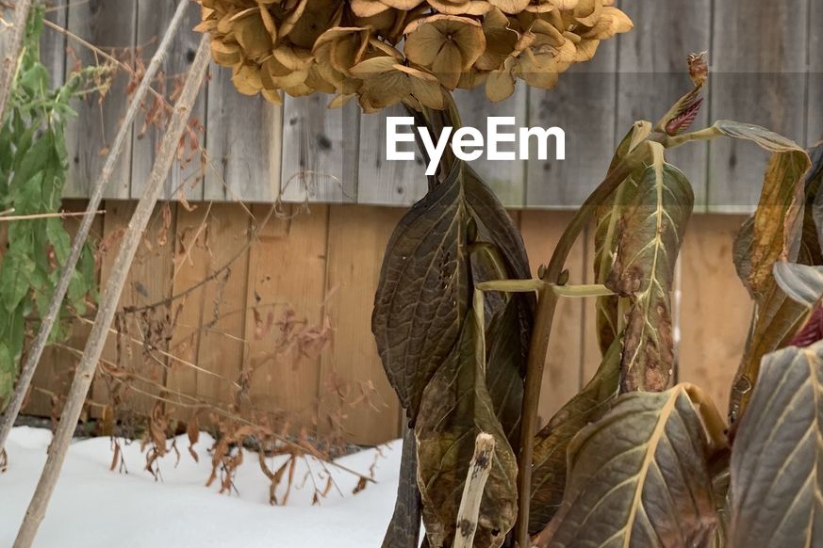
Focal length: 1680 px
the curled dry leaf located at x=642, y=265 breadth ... 3 cm
